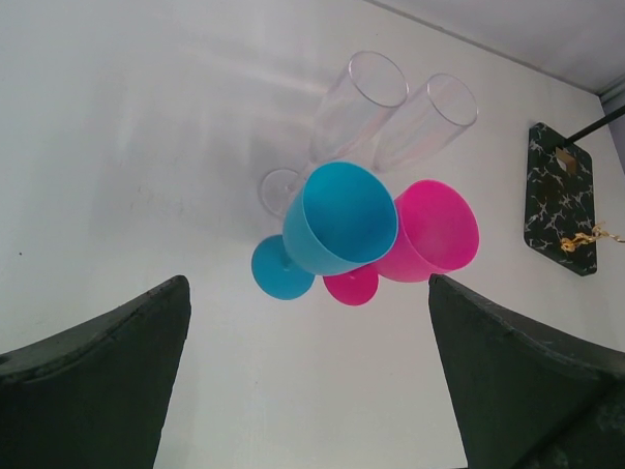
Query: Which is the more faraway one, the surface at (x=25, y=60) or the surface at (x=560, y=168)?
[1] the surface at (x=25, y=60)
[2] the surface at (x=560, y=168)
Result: 2
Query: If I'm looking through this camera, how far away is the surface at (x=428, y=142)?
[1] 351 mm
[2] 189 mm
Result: 1
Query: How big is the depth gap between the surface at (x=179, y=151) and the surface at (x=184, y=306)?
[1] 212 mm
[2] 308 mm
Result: 2
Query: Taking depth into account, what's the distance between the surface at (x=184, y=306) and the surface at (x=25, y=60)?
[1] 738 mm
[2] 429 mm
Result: 2
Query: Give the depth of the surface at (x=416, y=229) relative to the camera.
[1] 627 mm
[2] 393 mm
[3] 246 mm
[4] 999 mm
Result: 2
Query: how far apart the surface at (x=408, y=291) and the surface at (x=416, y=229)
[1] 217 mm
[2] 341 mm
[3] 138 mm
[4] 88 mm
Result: 3
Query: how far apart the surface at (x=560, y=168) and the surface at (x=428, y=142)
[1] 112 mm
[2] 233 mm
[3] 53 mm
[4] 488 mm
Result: 4
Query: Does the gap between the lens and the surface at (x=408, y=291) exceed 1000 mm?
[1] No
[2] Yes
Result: 1
